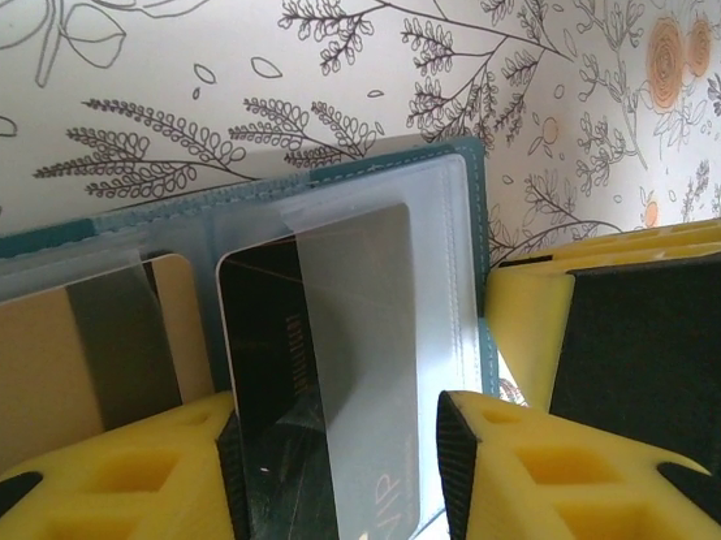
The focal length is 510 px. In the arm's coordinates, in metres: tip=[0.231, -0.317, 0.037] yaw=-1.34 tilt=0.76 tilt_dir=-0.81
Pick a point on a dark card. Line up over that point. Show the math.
Dark card: at (310, 359)
Going straight down, the gripper lands at: (329, 404)
Offset right in the image ≈ -0.005 m
Offset up in the image ≈ 0.010 m
Image right, in the arm's axes = (cos(yaw), sin(yaw)) = (cos(-1.34), sin(-1.34)) = (0.229, -0.973)
Image up, in the arm's axes = (-sin(yaw), cos(yaw)) = (0.973, 0.229)
Move = offset right * image right + offset up * image up = -0.005 * (0.229, -0.973) + 0.010 * (0.973, 0.229) = (0.009, 0.007) m
Goal = tip + move = (0.231, -0.317) + (0.009, 0.007) = (0.240, -0.310) m
Length of the move = sqrt(0.009^2 + 0.007^2) = 0.011 m
Lined up before the move (within 0.02 m)? 0.011 < 0.02, so yes
